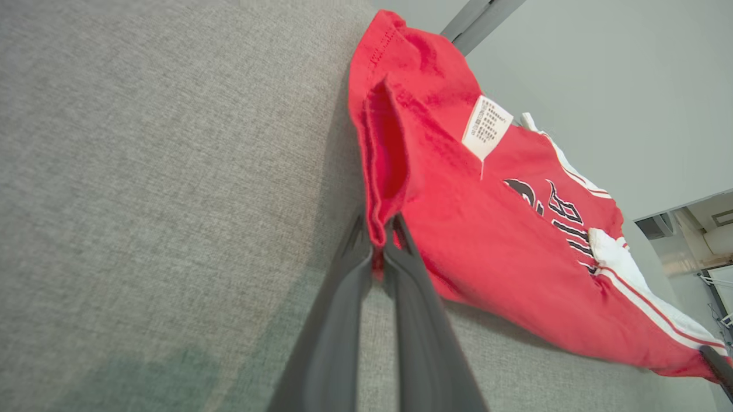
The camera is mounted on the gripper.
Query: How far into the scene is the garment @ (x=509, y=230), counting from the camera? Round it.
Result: Looking through the camera, the garment @ (x=509, y=230) is about 18 cm away.
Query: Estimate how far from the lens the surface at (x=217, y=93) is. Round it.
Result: The depth of the surface at (x=217, y=93) is 13 cm.
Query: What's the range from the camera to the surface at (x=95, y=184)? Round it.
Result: The z-distance from the camera to the surface at (x=95, y=184) is 10 cm.
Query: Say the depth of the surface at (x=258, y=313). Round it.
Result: In camera coordinates, the surface at (x=258, y=313) has a depth of 11 cm.
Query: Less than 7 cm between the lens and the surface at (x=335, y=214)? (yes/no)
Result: no
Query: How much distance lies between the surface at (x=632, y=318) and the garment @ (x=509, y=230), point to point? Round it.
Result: The distance from the surface at (x=632, y=318) to the garment @ (x=509, y=230) is 15 cm.
